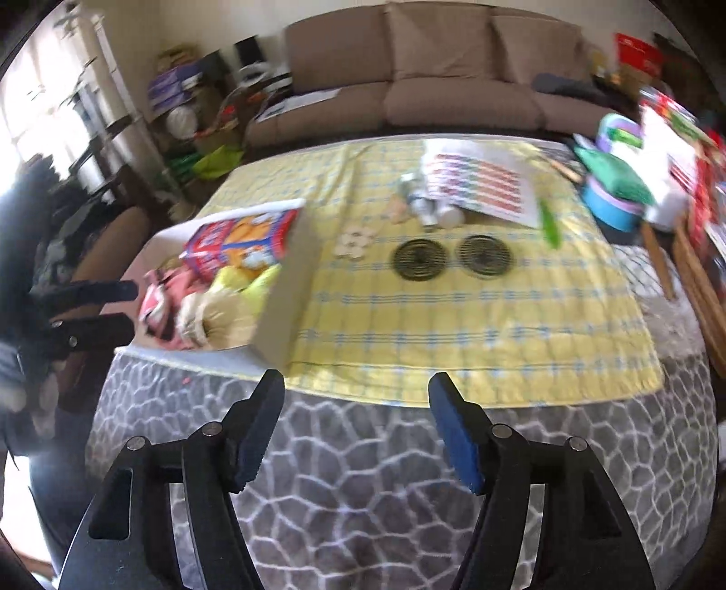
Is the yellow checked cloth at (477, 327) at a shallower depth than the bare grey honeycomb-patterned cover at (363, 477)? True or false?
false

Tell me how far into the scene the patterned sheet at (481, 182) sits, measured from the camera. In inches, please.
roughly 12.1 in

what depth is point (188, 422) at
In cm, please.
roughly 23.8 cm

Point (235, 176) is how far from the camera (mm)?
roughly 592 mm

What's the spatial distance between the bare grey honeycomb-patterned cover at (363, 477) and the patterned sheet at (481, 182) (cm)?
roughly 34.8 cm

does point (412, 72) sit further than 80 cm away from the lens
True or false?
true

